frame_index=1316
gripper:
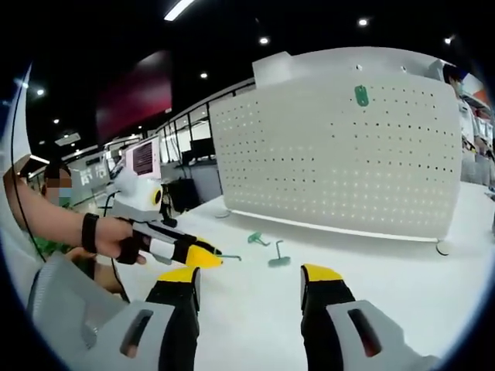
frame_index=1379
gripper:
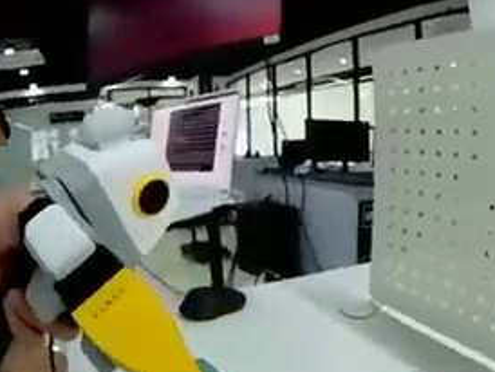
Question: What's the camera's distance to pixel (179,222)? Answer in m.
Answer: It's roughly 0.704 m from the lens.

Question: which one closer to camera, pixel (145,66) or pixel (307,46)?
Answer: Pixel (145,66) is the nearer one.

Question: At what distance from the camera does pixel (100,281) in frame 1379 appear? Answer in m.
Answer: Looks like 0.121 m.

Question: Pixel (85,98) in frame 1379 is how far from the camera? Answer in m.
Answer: Around 5.545 m.

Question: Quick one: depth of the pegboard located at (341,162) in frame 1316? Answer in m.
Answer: It's 0.310 m away.

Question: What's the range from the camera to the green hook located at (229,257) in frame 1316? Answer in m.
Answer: 0.337 m.

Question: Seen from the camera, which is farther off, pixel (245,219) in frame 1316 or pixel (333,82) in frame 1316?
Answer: Pixel (245,219) in frame 1316, I'd say.

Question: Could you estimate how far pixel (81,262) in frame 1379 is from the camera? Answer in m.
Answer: Somewhere near 0.130 m.

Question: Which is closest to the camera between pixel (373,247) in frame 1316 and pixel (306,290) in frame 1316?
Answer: It's pixel (306,290) in frame 1316.

